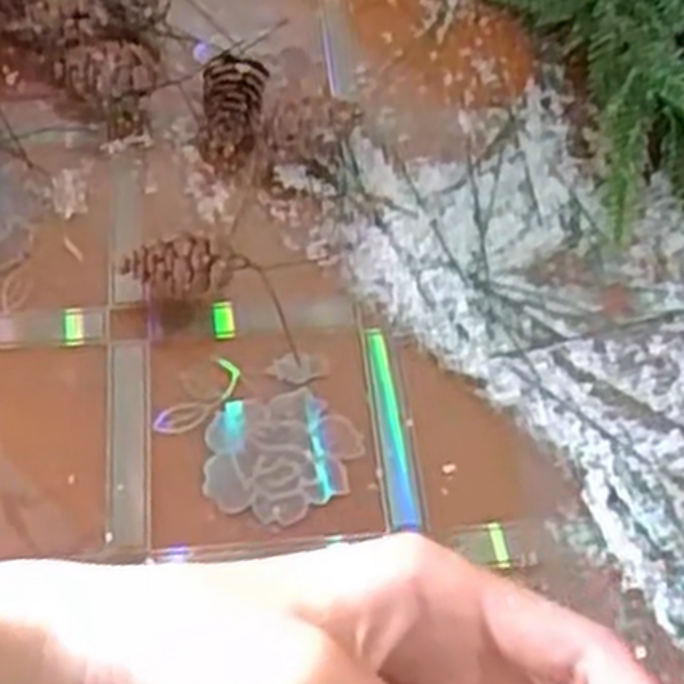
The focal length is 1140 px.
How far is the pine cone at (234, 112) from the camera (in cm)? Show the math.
Opposite edges: (240, 54), (217, 171)
Real size ≈ 4.3 cm
Size in the image = sqrt((240 - 217)^2 + (171 - 54)^2) = 119 px
Depth = focal length * real size / size in the image = 1140 * 4.3 / 119 = 41.2 cm
